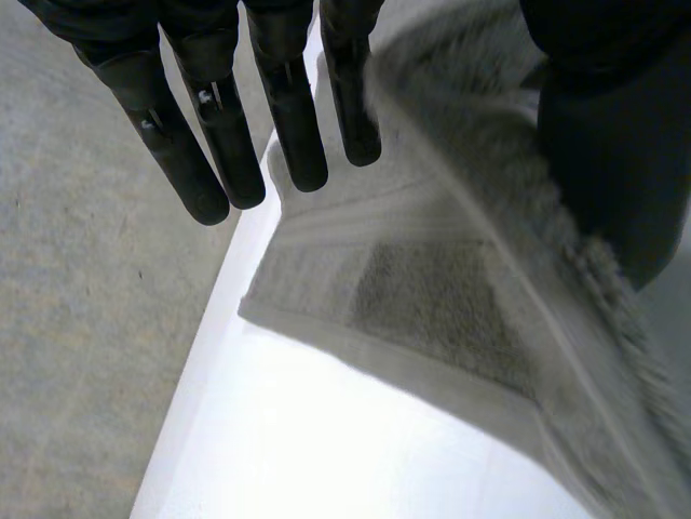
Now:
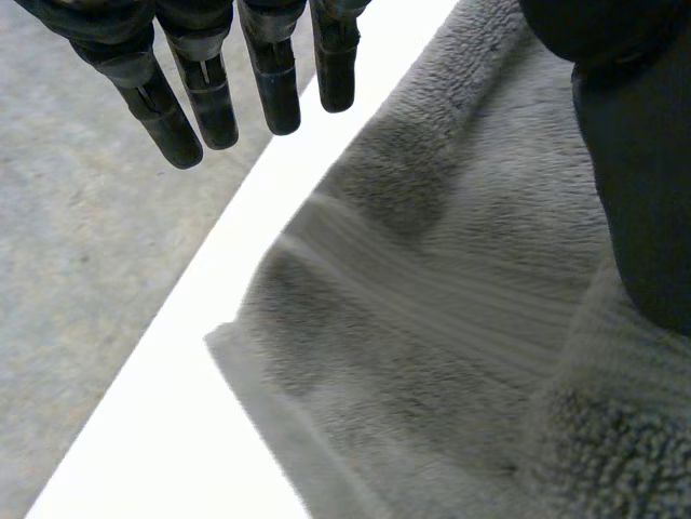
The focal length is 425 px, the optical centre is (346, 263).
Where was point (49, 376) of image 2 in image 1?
[134, 371]
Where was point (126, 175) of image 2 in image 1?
[157, 200]
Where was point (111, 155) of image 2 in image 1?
[142, 187]
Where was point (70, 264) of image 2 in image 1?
[131, 280]
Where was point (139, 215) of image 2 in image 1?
[174, 231]
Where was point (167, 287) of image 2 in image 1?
[209, 284]
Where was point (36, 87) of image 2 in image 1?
[74, 146]
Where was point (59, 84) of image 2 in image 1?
[91, 140]
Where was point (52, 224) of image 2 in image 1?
[110, 252]
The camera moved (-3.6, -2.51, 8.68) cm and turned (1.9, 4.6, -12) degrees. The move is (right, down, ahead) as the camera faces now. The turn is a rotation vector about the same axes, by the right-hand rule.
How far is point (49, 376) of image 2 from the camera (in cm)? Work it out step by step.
In image 1: (134, 371)
Lens distortion: small
Without the rotation = (134, 371) rotated by (-1.9, -4.6, 12) degrees = (67, 339)
Shift in y = 339 - 376 = -37 px
Pixels from centre = 339 - 263 = 76 px
Depth = (focal length · move down - pixels from centre · move ahead) / shift = (425 · (-2.51) - 76 · 8.68) / (-37) = (-1066.75 - 659.68) / (-37) = -1726.43 / (-37) = 46.7 cm
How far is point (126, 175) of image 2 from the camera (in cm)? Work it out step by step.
In image 1: (157, 200)
Lens distortion: small
Without the rotation = (157, 200) rotated by (-1.9, -4.6, 12) degrees = (133, 169)
Shift in x = 133 - 126 = 7 px, too small to triangulate
Depth ≈ 48.8 cm
